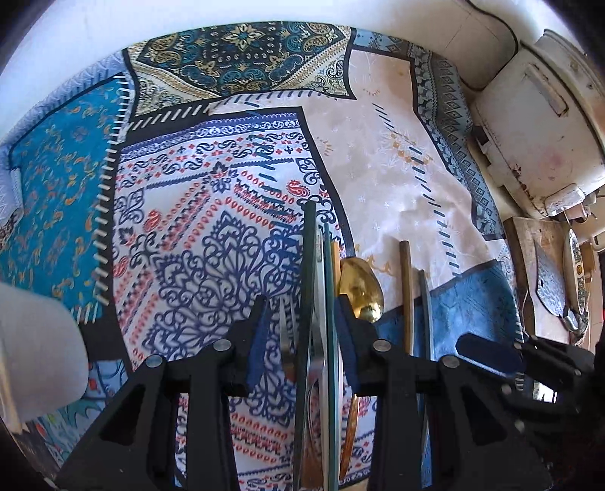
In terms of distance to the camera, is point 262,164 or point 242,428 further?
point 262,164

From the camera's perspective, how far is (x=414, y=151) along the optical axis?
200 millimetres

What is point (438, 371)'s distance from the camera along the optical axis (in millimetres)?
63

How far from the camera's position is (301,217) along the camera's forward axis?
0.160 meters

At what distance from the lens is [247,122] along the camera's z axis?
0.179 meters

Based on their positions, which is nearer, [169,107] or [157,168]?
[157,168]

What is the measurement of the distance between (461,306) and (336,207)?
15.0 cm

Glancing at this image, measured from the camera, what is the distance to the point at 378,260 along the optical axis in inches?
6.57

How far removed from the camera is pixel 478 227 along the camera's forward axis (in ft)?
0.685

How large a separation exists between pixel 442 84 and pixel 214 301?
362 mm

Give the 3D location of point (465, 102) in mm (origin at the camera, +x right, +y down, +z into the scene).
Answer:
(227, -198, 221)

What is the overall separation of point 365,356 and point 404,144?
0.204 meters

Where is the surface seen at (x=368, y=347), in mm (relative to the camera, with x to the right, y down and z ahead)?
(25, 39, 79)

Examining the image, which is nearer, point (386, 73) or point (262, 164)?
point (262, 164)

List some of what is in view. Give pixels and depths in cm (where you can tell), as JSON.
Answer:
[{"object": "teal chopstick", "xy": [328, 287], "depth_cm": 14.5}, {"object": "white appliance", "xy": [529, 125]}, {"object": "dark chopstick", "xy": [308, 272], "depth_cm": 14.5}]

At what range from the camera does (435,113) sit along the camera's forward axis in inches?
9.48

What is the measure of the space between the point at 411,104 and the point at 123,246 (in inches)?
13.70

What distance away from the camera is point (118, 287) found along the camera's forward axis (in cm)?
11.9
